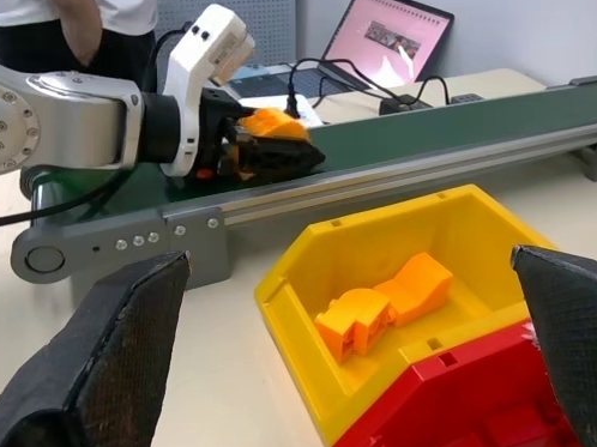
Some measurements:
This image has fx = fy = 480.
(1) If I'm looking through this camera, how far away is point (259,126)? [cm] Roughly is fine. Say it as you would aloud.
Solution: Thirty-five centimetres
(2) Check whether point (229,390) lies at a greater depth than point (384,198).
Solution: No
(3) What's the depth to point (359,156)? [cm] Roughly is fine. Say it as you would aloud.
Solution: Forty centimetres
